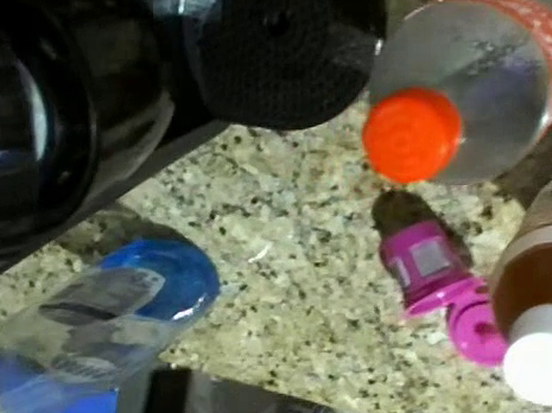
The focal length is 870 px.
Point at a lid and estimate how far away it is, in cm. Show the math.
Position in the image: (412, 129)
Opposite edges: (368, 157), (459, 112)
Size in pixels = √((459 - 368)² + (157 - 112)²) = 102 px
True size ≈ 3.3 cm
Depth = focal length · true size / size in pixels = 870 · 3.3 / 102 = 28.1 cm
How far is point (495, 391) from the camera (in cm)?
57.0
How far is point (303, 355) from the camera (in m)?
0.620
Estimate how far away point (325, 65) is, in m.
0.490
